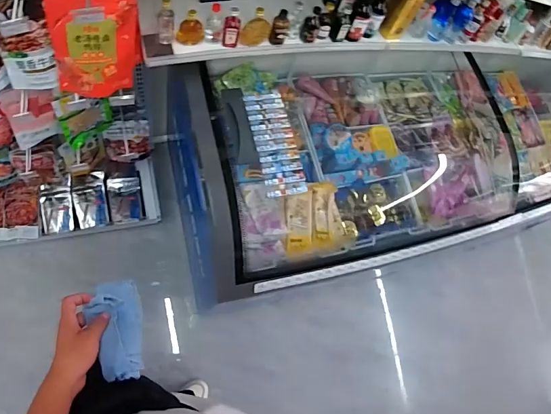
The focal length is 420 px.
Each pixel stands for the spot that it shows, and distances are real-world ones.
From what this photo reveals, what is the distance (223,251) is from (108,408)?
48.4 cm

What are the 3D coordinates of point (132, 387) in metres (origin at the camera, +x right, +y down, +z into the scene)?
(-0.188, 0.255, 0.518)

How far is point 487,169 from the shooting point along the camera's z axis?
1.41 m

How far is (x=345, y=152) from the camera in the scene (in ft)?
3.95

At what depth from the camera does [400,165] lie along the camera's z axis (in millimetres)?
1268

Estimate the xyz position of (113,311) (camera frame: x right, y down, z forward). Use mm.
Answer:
(-225, 151, 548)

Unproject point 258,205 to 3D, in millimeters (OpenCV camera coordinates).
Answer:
(-43, -4, 1082)

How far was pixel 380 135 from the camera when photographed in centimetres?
132.9

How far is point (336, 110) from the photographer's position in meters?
1.30

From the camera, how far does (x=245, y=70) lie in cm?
120.8

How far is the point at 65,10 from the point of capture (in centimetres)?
65.7

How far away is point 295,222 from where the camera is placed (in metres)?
1.11

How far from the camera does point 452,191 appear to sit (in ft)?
4.33

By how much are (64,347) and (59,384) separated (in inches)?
2.32
